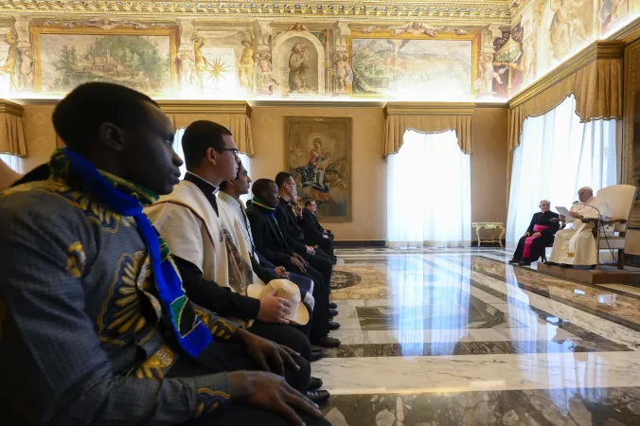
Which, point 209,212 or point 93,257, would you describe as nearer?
point 93,257

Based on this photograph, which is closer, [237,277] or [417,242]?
[237,277]

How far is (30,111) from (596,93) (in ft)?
41.2

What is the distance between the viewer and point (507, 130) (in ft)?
29.6

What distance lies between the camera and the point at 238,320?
1.29 metres

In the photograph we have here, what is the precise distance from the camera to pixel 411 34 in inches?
354

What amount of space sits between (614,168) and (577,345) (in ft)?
15.9

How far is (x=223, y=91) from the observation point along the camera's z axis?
891cm

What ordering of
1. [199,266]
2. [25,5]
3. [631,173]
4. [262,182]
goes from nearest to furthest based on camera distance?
[199,266], [262,182], [631,173], [25,5]

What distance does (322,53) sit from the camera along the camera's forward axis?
892 centimetres

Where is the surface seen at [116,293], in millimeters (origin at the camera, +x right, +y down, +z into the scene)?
(-453, 181, 745)

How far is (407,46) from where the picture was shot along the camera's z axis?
29.6 feet

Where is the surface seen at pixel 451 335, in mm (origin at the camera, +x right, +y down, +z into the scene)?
(995, 930, 2533)

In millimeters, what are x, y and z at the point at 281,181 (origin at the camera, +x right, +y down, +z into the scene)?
(-426, -352, 3707)

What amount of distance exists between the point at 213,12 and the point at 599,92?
8756 mm

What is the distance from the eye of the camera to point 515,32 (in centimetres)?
866

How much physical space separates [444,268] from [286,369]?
16.6 feet

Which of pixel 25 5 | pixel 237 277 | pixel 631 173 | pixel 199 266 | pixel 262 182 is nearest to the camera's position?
pixel 199 266

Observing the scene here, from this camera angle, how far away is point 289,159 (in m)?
8.97

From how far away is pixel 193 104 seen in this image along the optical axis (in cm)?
859

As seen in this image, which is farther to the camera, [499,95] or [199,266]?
[499,95]

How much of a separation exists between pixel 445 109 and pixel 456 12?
8.41ft

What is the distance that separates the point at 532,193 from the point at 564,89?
7.69 ft
